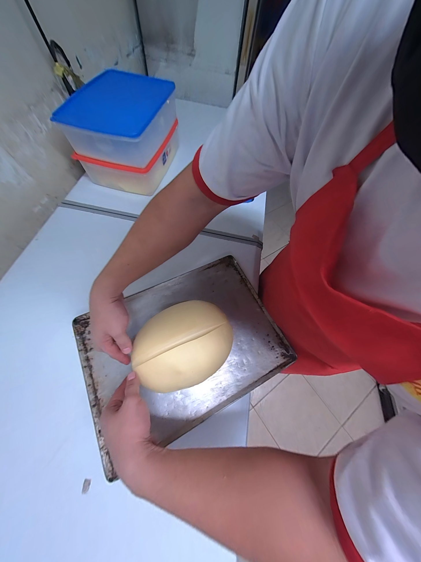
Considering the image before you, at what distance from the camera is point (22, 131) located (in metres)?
0.518

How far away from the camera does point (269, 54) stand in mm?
164

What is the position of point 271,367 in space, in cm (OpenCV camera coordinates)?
(14.6, 20.5, 42.9)

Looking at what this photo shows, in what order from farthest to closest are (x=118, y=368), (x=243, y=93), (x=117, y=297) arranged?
1. (x=118, y=368)
2. (x=117, y=297)
3. (x=243, y=93)

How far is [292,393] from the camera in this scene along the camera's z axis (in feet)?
4.213

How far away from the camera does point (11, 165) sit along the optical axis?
518 mm

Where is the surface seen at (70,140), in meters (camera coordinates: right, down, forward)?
(-0.408, -0.411, 0.526)

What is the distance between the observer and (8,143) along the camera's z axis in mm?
496

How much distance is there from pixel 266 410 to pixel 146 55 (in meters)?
2.197

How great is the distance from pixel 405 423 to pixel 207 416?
322 mm

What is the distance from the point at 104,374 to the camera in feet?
1.303

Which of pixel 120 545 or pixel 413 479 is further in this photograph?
pixel 120 545

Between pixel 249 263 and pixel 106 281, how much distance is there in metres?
0.389

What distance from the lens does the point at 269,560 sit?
0.528 feet

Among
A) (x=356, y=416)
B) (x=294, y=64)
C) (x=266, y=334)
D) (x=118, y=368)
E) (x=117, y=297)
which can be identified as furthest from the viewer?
(x=356, y=416)

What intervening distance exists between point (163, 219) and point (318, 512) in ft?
1.226

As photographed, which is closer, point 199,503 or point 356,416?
point 199,503

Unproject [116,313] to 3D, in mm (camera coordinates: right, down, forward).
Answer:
(-163, 56, 311)

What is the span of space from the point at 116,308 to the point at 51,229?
0.470 metres

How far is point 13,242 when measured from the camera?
55.2 centimetres

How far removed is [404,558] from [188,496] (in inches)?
7.04

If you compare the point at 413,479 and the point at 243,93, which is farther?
the point at 243,93

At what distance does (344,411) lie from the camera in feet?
3.841
